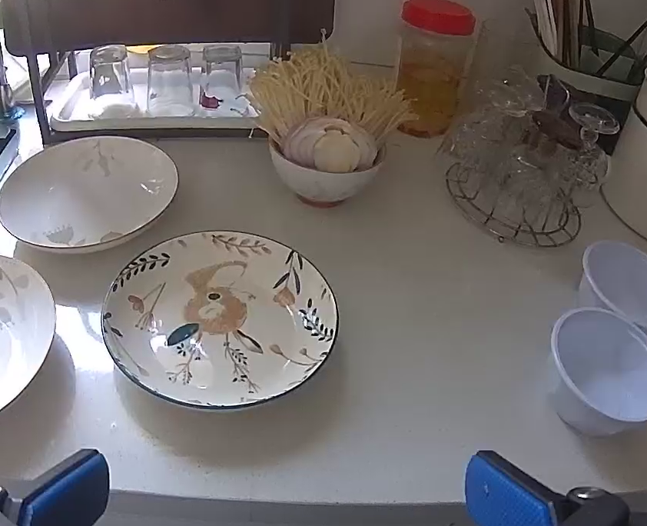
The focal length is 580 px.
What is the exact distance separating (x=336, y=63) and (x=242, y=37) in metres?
0.135

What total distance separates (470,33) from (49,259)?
1.776 ft

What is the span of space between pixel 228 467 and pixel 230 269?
0.185m

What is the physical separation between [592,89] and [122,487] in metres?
0.690

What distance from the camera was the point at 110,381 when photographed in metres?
0.410

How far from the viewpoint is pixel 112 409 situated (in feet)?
1.287

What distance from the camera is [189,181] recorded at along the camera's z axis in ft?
1.979

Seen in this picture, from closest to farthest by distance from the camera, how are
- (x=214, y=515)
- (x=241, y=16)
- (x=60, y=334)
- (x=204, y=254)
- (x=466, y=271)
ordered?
(x=214, y=515), (x=60, y=334), (x=204, y=254), (x=466, y=271), (x=241, y=16)

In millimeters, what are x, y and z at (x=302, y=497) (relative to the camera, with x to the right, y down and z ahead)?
(-13, 156, 364)

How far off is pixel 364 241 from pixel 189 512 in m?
0.308

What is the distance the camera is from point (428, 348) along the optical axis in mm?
476

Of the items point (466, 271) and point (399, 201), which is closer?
point (466, 271)

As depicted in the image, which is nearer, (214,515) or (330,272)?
(214,515)

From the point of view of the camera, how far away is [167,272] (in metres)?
0.482

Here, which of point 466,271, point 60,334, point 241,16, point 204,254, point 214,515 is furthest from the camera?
point 241,16

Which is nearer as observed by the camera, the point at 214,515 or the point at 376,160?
the point at 214,515

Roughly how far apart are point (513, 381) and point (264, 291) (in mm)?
225

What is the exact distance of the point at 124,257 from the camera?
507 mm

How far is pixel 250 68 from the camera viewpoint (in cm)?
69.1

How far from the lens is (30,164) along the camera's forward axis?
1.796 ft

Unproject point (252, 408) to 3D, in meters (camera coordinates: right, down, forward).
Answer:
(-0.048, 0.098, 0.378)

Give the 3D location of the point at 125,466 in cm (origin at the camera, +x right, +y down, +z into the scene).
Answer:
(-13.5, 13.7, 36.0)

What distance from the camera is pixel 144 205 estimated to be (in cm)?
54.7
